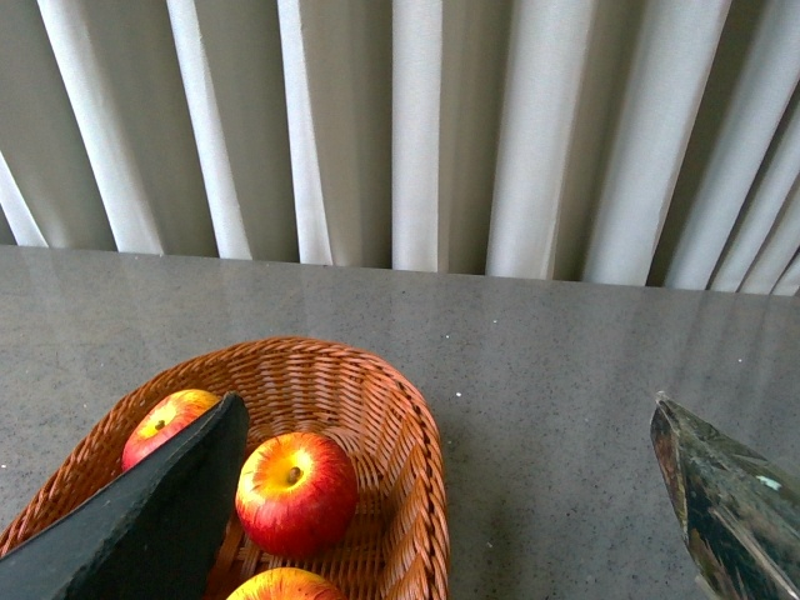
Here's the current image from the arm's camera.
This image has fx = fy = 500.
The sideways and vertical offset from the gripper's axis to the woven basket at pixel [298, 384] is 93 mm to the left and 195 mm down.
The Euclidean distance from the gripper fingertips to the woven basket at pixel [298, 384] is 330 mm.
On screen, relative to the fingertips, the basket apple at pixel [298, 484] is lower.
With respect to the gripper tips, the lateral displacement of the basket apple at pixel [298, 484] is 66 mm to the left.
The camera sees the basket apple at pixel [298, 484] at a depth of 280 mm.
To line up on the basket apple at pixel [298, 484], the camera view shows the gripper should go down.
